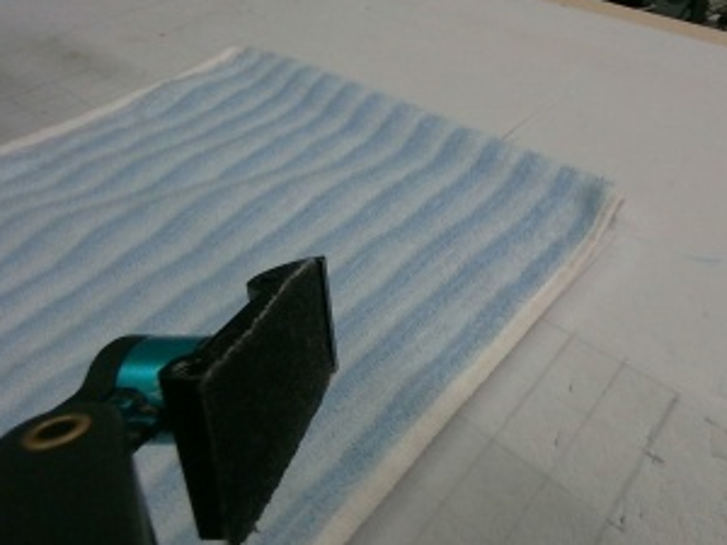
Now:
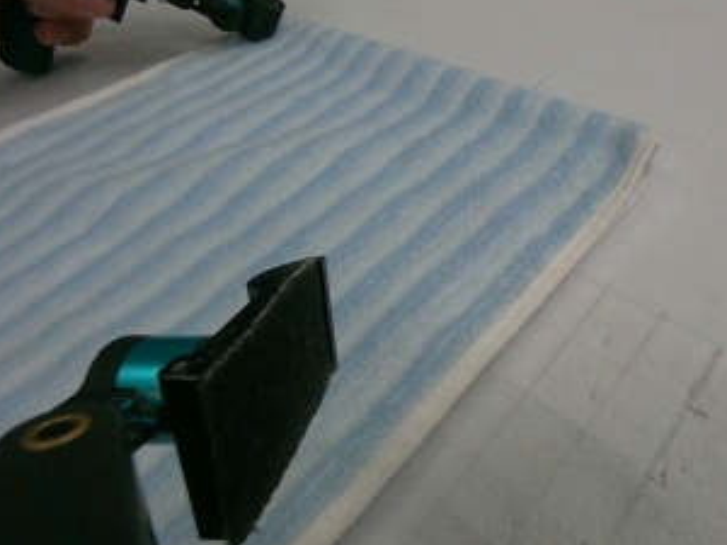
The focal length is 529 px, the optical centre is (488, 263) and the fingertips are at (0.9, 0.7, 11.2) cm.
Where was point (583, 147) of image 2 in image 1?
[555, 199]
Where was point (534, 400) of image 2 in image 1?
[501, 446]
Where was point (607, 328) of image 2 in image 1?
[571, 375]
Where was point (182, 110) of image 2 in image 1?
[157, 144]
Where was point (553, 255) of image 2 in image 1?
[523, 303]
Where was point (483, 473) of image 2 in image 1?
[451, 518]
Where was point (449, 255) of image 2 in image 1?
[423, 301]
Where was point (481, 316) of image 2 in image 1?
[452, 362]
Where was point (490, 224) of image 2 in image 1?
[464, 271]
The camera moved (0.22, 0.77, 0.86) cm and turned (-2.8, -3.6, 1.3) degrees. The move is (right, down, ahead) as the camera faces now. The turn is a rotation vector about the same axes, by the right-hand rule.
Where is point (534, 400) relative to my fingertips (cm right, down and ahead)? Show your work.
Same point in image 1: (501, 446)
Lens distortion: small
Without the rotation = (501, 446) rotated by (2.8, 3.6, -1.3) degrees = (538, 417)
Parallax in y = 417 − 400 = 17 px
Pixels from centre = 417 − 263 = 154 px
Depth = (focal length × move down − pixels from centre × move ahead) ÷ parallax = (529 × 0.77 − 154 × 0.86) ÷ 17 = (407.33 − 132.44) ÷ 17 = 274.89 ÷ 17 = 16.2 cm
Right of the camera = (x − centre x) × depth ÷ focal length = (534 − 488) × 16.2 ÷ 529 = 1.4 cm
Down from the camera = (y − centre y) × depth ÷ focal length = (400 − 263) × 16.2 ÷ 529 = 4.2 cm
From the fingertips = (right, down, depth) − fingertips = (1.4, 4.2, 16.2) − (0.9, 0.7, 11.2) = (0.5, 3.5, 5.0) cm
Would closing now pinch that exact spot? no
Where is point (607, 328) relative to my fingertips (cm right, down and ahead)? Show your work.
Same point in image 1: (571, 375)
Lens distortion: small
Without the rotation = (571, 375) rotated by (2.8, 3.6, -1.3) degrees = (607, 347)
Parallax in y = 347 − 328 = 19 px
Pixels from centre = 347 − 263 = 84 px
Depth = (focal length × move down − pixels from centre × move ahead) ÷ parallax = (529 × 0.77 − 84 × 0.86) ÷ 19 = (407.33 − 72.24) ÷ 19 = 335.09 ÷ 19 = 17.6 cm
Right of the camera = (x − centre x) × depth ÷ focal length = (607 − 488) × 17.6 ÷ 529 = 4.0 cm
Down from the camera = (y − centre y) × depth ÷ focal length = (328 − 263) × 17.6 ÷ 529 = 2.2 cm
From the fingertips = (right, down, depth) − fingertips = (4.0, 2.2, 17.6) − (0.9, 0.7, 11.2) = (3.1, 1.5, 6.4) cm
Would closing now pinch that exact spot? no
